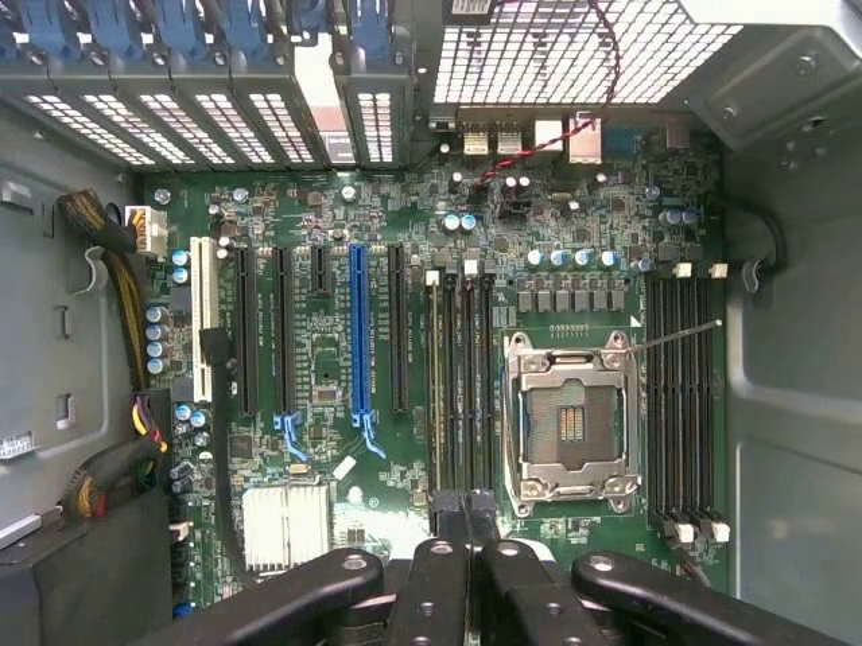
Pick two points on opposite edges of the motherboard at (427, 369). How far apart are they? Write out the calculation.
Actual size ≈ 31.7 cm
Edges: (154, 379), (723, 360)
Apparent size = √((723 - 154)² + (379 - 360)²) = 569 px
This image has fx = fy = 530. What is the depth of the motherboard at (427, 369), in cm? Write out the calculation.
Depth = focal length × actual size / apparent size = 530 × 31.7 / 569 = 29.5 cm
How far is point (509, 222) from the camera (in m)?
0.29
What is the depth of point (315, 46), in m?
0.18
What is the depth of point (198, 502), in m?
0.29
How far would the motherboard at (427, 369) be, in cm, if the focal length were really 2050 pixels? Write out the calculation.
Depth = focal length × actual size / apparent size = 2050 × 31.7 / 569 = 114.2 cm
